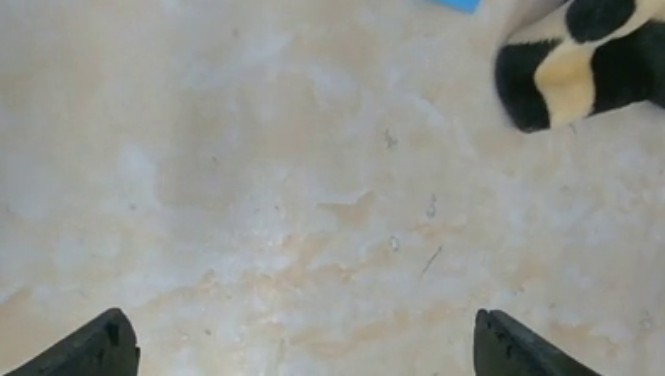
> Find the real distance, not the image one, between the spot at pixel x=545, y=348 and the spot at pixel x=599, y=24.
24.7 cm
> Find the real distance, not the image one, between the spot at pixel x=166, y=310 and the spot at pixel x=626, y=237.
24.7 cm
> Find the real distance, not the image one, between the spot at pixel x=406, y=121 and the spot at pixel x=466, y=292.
8.7 cm
